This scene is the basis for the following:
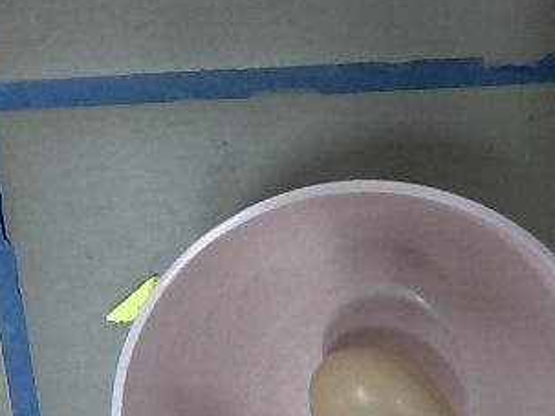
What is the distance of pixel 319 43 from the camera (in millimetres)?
298

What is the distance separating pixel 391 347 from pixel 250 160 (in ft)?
0.273

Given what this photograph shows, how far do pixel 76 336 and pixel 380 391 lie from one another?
0.384ft

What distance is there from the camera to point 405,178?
0.990ft

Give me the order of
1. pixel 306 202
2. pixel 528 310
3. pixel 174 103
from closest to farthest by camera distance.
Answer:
pixel 306 202, pixel 528 310, pixel 174 103

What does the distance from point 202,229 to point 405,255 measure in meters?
0.074

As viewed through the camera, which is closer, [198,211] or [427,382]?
[427,382]

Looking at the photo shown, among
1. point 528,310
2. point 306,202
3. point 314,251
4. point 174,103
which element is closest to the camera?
point 306,202

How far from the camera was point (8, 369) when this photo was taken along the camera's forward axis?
1.070ft

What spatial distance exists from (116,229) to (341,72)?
9.8 centimetres

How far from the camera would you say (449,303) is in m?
0.292

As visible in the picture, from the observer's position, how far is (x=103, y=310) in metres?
0.320

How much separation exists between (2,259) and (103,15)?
0.093m

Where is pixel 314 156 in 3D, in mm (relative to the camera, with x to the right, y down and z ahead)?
(13, -18, 304)

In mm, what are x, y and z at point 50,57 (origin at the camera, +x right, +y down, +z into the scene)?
(-76, -50, 309)

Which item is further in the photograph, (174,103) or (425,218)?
(174,103)

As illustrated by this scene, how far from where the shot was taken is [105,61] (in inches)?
12.09

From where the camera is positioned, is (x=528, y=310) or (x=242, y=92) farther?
(x=242, y=92)

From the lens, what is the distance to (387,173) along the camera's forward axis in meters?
0.302

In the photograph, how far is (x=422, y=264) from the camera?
0.290 meters

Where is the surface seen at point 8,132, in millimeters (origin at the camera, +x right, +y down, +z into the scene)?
(-92, -25, 314)

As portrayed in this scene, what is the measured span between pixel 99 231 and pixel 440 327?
0.414 feet

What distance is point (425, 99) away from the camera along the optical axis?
297 mm
